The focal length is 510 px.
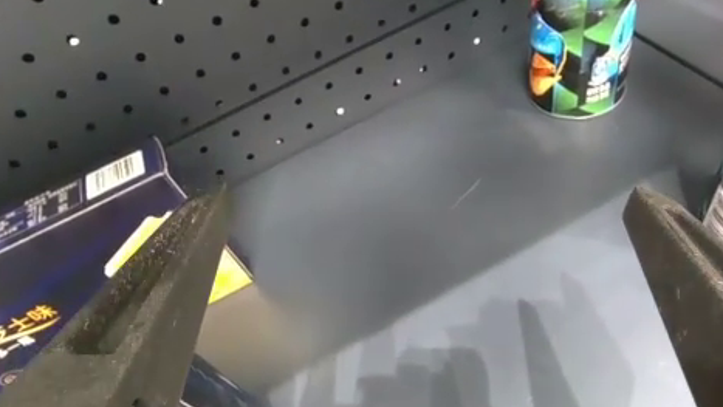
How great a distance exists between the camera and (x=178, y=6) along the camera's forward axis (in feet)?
0.972

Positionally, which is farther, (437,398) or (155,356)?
(437,398)

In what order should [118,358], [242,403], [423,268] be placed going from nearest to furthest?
[118,358] < [242,403] < [423,268]

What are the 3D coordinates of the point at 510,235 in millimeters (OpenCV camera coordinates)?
(88, 19, 301)

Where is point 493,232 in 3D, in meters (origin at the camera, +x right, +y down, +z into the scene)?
(0.079, 0.018, 0.305)

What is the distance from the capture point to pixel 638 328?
0.249 metres

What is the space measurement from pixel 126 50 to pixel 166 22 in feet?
0.090

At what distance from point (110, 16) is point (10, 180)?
0.384ft

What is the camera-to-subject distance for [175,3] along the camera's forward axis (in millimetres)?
295

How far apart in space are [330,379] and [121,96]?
205 millimetres

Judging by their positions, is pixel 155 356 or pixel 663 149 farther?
pixel 663 149

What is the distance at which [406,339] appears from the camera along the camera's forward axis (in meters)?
0.274

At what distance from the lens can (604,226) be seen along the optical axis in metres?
0.291

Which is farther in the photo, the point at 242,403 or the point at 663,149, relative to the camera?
the point at 663,149

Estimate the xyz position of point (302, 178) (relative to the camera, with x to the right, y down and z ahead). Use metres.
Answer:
(-0.042, -0.017, 0.371)

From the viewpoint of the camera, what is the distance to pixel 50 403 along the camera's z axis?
67 millimetres

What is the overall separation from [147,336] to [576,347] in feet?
0.744

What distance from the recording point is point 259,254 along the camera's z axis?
1.099ft

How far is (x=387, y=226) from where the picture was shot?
0.326 m

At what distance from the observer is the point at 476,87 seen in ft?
1.281

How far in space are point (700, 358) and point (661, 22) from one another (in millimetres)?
388

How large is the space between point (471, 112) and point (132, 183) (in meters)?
0.233

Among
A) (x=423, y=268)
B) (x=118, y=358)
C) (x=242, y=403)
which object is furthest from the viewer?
(x=423, y=268)
